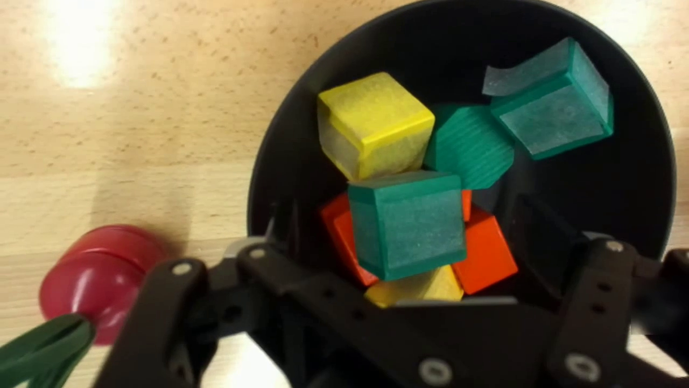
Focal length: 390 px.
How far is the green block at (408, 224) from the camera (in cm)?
16.2
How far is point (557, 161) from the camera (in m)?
0.20
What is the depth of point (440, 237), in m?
0.16
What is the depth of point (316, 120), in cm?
17.9
